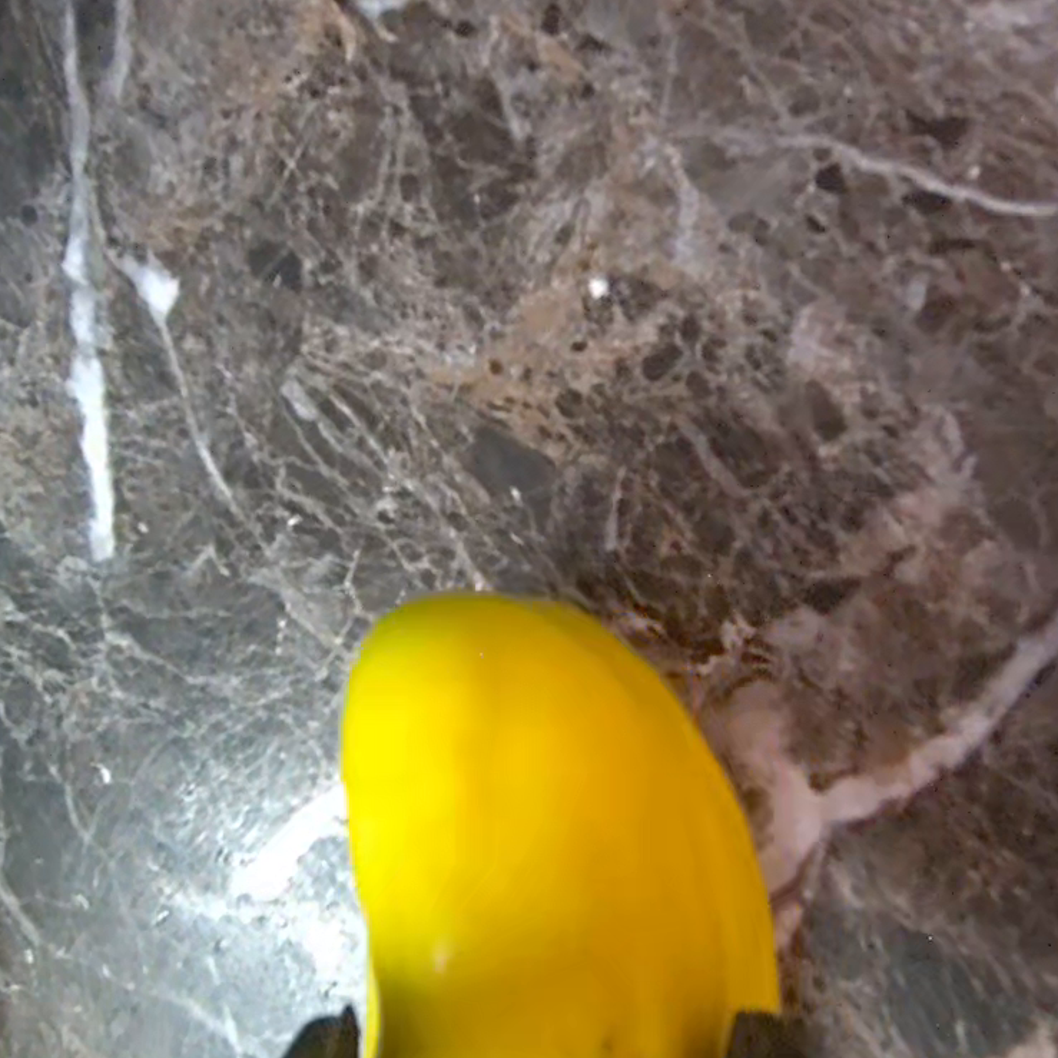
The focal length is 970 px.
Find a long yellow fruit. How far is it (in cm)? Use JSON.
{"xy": [559, 884], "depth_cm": 8.4}
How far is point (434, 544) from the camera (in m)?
0.14
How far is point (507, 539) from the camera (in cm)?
13.9
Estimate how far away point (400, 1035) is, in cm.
8.0
